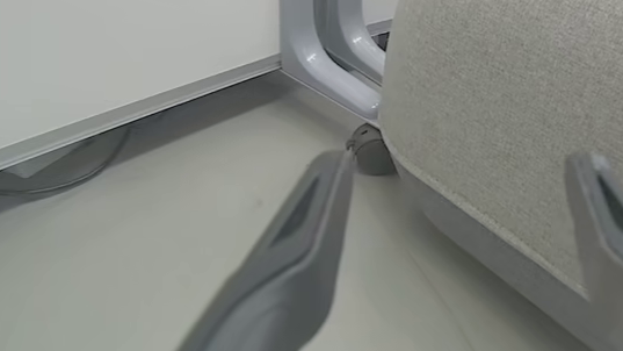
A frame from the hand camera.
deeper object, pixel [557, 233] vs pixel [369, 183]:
pixel [369, 183]
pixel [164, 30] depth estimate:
608 millimetres
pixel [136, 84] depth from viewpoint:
623 millimetres
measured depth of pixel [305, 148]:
705 millimetres
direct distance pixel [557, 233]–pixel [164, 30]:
429 millimetres
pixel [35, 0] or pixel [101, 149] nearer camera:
pixel [35, 0]
